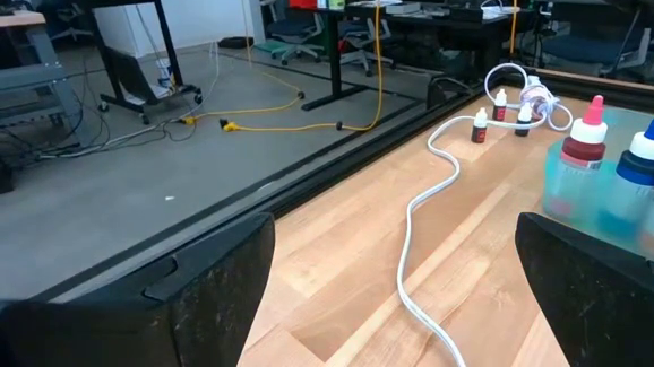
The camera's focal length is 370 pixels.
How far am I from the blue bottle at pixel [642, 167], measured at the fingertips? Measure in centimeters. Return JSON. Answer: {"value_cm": 28.8}
